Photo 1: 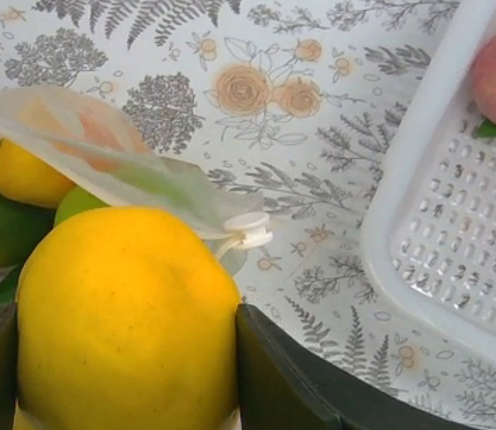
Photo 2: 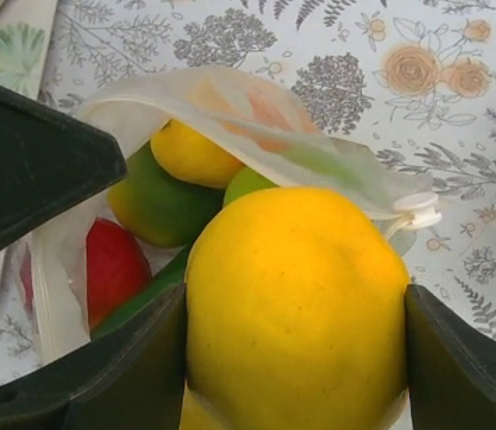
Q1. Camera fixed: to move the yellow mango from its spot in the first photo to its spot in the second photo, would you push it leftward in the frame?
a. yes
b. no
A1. b. no

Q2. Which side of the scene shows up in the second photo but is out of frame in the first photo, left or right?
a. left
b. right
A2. a. left

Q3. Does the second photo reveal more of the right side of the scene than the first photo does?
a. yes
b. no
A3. b. no

